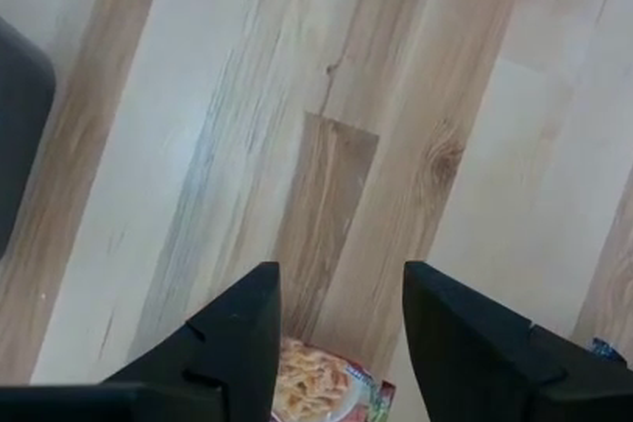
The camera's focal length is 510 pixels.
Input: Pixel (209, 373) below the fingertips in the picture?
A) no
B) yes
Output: B)
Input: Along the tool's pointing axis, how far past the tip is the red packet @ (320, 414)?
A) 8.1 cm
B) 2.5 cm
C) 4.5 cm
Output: A)
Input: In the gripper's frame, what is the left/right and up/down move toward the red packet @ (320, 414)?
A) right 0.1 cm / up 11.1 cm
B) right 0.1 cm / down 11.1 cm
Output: B)
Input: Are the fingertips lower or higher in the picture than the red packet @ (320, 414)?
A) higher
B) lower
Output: A)
